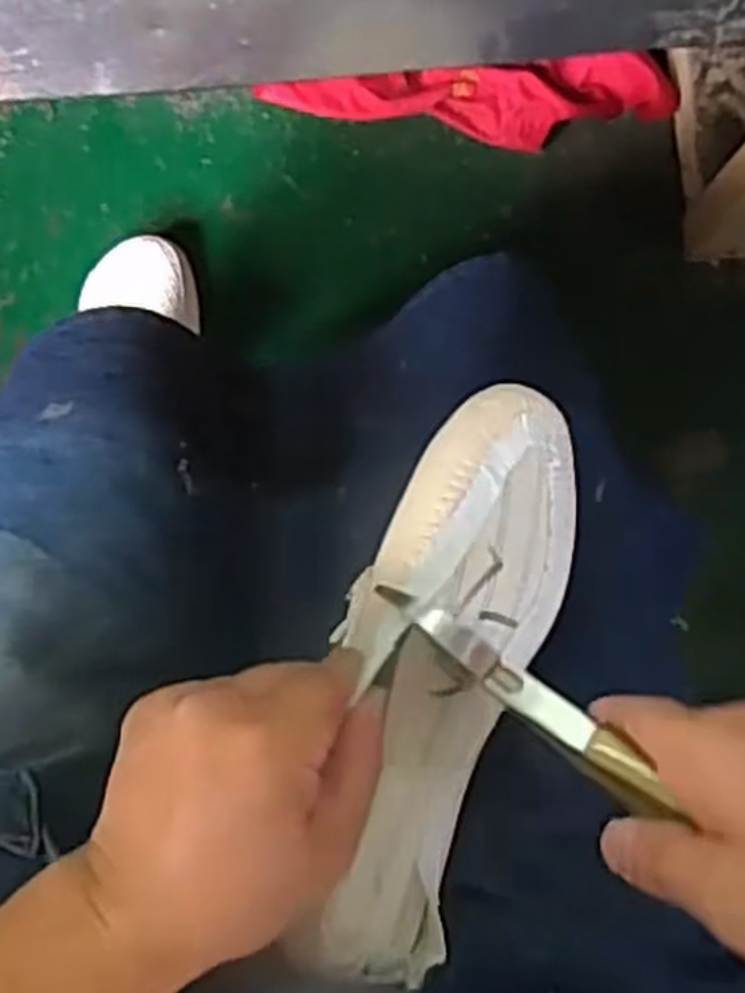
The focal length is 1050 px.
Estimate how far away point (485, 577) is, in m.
0.38
